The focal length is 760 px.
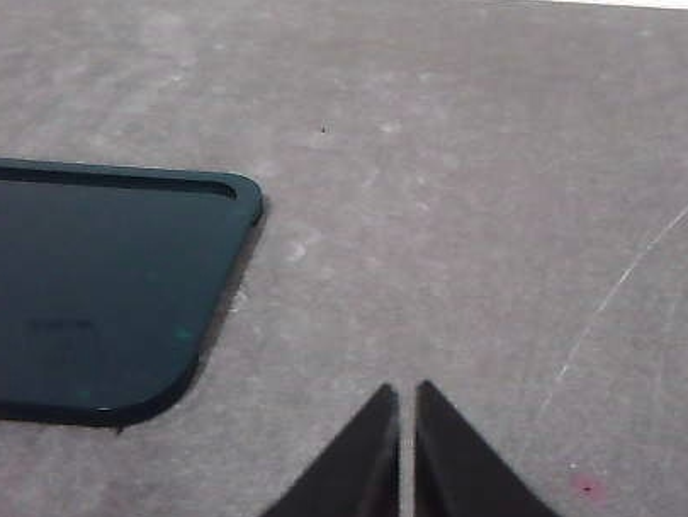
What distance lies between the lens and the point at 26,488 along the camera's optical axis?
0.826ft

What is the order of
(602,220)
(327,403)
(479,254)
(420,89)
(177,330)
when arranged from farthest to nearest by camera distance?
(420,89)
(602,220)
(479,254)
(177,330)
(327,403)

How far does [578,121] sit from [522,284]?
180mm

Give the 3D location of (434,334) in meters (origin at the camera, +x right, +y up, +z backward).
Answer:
(0.037, -0.031, -0.310)

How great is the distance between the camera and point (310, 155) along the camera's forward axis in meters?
0.431

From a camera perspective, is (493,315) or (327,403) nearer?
(327,403)

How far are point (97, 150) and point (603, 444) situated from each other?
308 millimetres

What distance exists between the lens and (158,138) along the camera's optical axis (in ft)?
1.458

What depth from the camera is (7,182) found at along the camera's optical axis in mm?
398

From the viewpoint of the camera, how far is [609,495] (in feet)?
0.808

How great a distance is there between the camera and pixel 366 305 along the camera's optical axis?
0.324 m

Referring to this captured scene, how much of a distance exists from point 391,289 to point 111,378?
0.386 ft

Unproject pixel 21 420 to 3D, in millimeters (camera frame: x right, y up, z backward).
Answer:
(-109, -55, -274)

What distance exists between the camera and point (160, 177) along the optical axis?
396mm

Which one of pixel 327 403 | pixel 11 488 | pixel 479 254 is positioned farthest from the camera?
pixel 479 254

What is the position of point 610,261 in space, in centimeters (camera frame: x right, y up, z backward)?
(12.5, -0.1, -35.0)

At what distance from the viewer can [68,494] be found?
0.250 m

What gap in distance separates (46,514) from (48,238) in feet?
0.489

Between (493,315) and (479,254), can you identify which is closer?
(493,315)

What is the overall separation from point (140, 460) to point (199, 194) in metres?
0.162

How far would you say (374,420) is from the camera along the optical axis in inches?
4.24

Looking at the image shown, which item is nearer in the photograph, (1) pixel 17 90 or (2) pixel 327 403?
(2) pixel 327 403

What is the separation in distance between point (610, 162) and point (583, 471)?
22.6 centimetres
